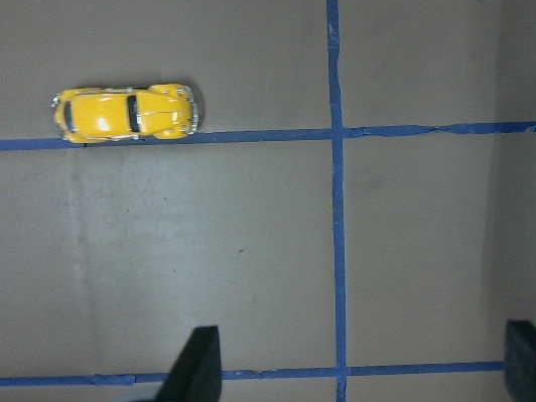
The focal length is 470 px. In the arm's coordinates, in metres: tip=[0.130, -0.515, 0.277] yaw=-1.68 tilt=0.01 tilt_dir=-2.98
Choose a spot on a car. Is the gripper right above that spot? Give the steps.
Car: at (127, 114)
Going straight down, the gripper lands at: (337, 197)
Offset right in the image ≈ -0.180 m
Offset up in the image ≈ 0.081 m
Image right, in the arm's axes = (cos(yaw), sin(yaw)) = (cos(-1.68), sin(-1.68)) = (-0.109, -0.994)
Image up, in the arm's axes = (-sin(yaw), cos(yaw)) = (0.994, -0.109)
Move = offset right × image right + offset up × image up = -0.180 × (-0.109, -0.994) + 0.081 × (0.994, -0.109) = (0.100, 0.170) m
Target = tip + move = (0.130, -0.515) + (0.100, 0.170) = (0.230, -0.345) m
Distance to move = √(0.100² + 0.170²) = 0.197 m
Lined up (within 0.02 m)? 0.197 ≥ 0.02, so no
